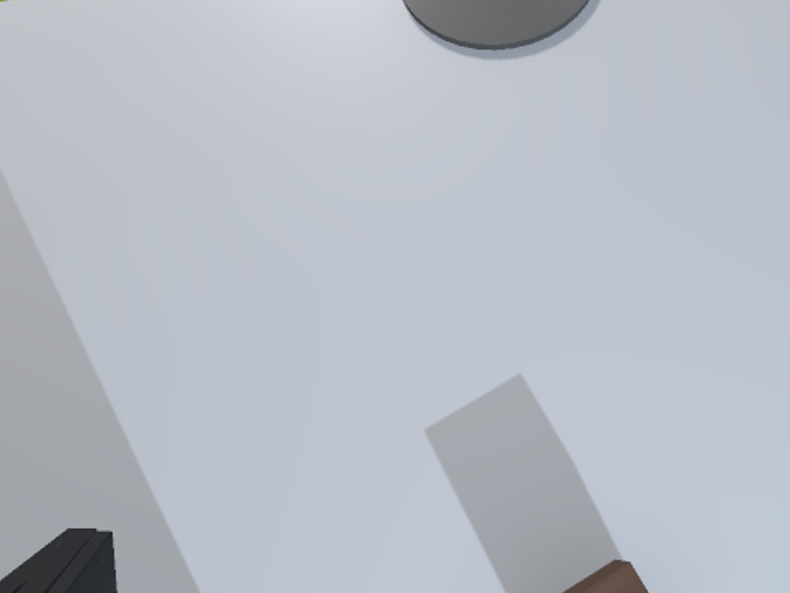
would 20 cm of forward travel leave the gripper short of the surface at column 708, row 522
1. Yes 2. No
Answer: 2.
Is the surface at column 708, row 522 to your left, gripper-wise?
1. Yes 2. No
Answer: 2.
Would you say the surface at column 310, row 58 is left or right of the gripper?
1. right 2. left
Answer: 2.
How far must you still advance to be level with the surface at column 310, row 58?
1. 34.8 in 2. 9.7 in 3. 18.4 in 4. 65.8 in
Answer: 2.
